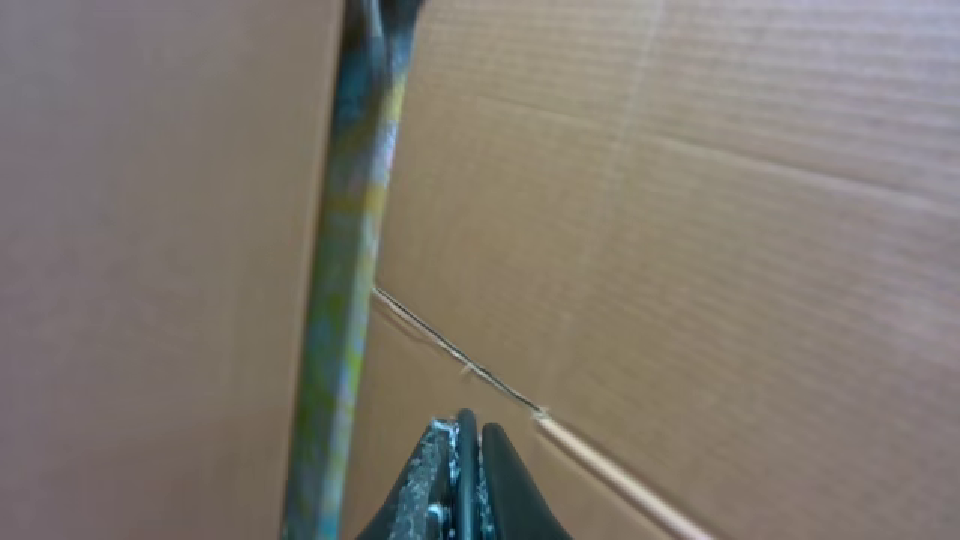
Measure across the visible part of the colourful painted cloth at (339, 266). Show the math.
Physical size ≈ 5.7 cm
Edges: (314, 263), (372, 272)
Apparent size = sqrt((372 - 314)^2 + (272 - 263)^2) = 59 px
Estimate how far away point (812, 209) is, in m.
0.21
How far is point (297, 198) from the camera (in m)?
0.39
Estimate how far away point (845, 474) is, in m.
0.21
